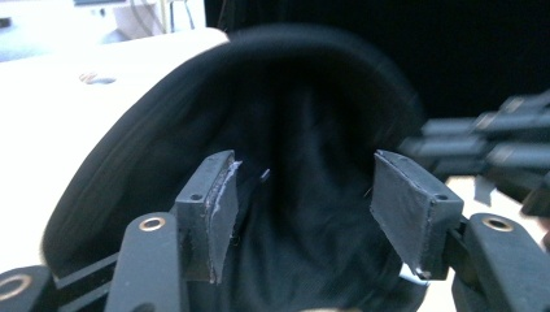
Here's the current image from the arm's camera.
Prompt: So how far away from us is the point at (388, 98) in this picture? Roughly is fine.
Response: That's 0.14 m.

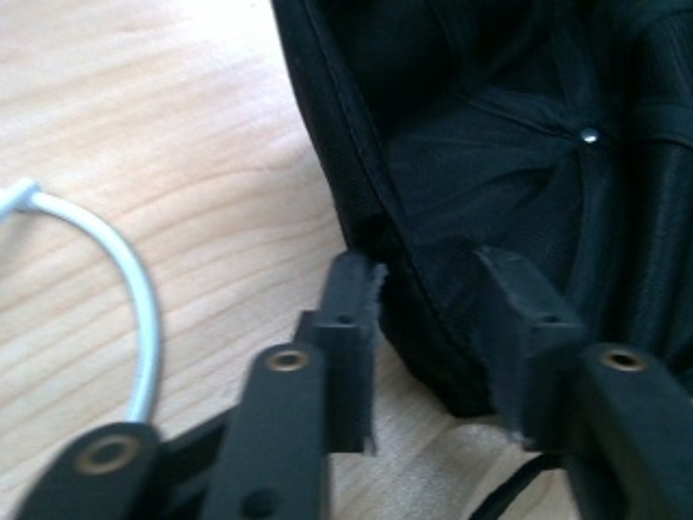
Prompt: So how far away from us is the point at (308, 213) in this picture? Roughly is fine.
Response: That's 0.16 m.

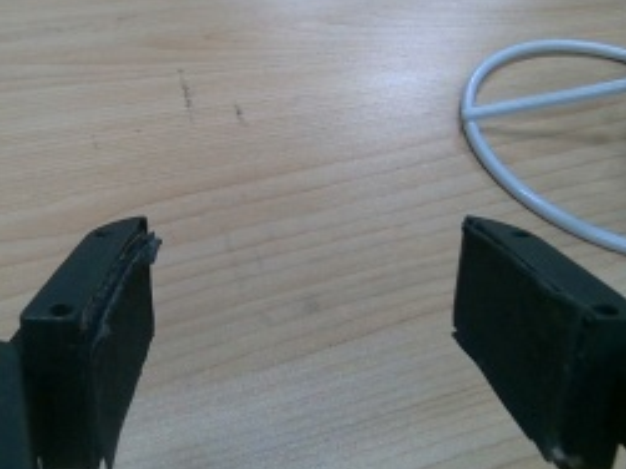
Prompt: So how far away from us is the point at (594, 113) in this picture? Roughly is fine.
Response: That's 0.26 m.

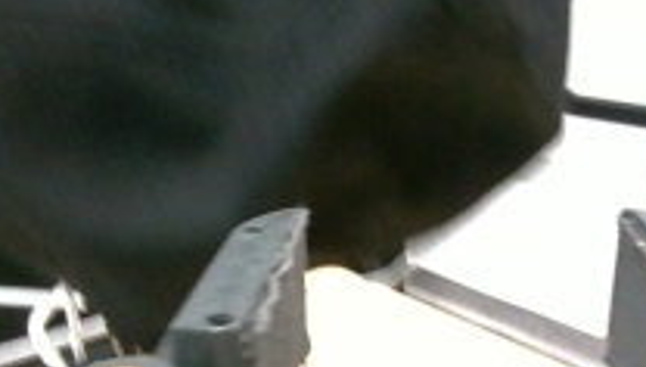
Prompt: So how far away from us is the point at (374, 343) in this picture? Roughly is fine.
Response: That's 0.64 m.

